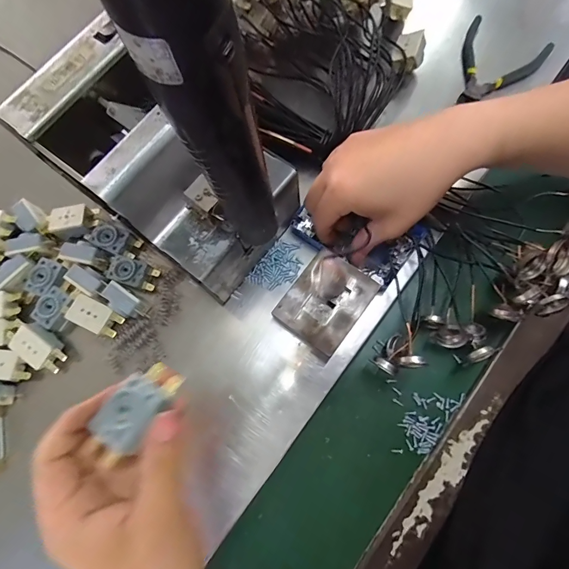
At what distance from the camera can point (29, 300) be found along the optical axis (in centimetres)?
36.9

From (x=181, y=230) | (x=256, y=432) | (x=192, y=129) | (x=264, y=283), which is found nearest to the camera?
(x=192, y=129)

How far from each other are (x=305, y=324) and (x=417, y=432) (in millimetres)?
143

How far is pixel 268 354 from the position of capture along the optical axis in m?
0.333

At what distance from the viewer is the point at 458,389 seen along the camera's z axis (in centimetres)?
33.2

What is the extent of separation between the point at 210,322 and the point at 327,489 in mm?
191

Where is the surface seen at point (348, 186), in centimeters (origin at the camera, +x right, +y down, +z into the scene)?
(4.8, -7.3, 26.6)

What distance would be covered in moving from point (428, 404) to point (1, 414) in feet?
1.330

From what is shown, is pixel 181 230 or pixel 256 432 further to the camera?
pixel 256 432

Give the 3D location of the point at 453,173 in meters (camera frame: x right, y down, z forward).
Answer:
(0.123, -0.081, 0.258)

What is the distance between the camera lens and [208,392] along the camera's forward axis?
1.056 ft

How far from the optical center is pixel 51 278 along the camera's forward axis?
0.354 meters

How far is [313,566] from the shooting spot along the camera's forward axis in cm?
32.3

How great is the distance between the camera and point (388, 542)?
11.85 inches

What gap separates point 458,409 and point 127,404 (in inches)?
11.17

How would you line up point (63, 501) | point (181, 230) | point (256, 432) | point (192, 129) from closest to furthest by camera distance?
point (192, 129) < point (63, 501) < point (181, 230) < point (256, 432)

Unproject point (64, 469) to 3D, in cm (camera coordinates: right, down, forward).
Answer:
(-12.1, 10.2, 19.5)

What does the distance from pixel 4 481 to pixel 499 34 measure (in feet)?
3.785

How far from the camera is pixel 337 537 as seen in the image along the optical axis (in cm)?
32.4

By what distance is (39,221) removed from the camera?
1.197 ft

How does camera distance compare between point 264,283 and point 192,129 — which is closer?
point 192,129

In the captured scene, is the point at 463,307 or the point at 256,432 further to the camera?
the point at 463,307

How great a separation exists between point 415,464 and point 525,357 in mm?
138
